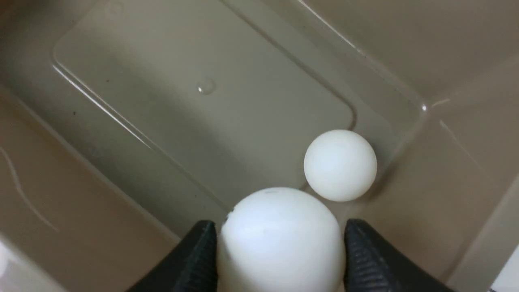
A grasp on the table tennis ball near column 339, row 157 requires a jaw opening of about 4 centimetres.
